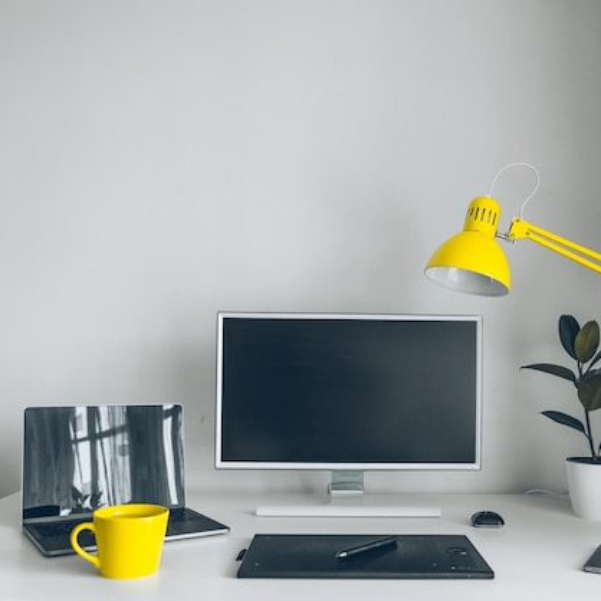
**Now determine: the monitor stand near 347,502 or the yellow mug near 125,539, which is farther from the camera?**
monitor stand

